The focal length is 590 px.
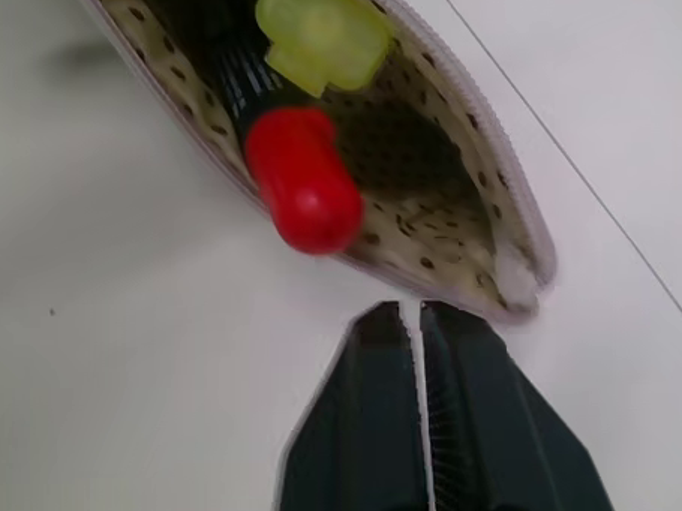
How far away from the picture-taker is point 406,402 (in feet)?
0.222

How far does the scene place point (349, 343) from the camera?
0.265 feet

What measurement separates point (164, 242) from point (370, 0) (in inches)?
3.80

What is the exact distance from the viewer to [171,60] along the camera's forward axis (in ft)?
0.498

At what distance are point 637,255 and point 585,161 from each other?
0.167 ft

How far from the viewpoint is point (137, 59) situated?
0.149 meters

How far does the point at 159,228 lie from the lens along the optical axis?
18.7 centimetres

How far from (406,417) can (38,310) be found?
0.461 feet

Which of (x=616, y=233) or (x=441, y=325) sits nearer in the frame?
(x=441, y=325)

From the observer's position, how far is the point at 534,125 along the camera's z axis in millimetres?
273

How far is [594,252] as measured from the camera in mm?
263

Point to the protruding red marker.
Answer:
[303,195]

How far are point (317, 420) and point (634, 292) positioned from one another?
238mm

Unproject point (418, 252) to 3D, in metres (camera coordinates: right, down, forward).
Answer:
(0.022, -0.001, 0.164)

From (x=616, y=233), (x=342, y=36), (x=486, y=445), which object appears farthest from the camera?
(x=616, y=233)

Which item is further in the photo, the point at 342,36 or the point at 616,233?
the point at 616,233

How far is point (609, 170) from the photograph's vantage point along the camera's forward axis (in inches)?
11.18

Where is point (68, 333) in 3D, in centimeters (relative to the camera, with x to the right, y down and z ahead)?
(-7.9, 2.3, 17.2)
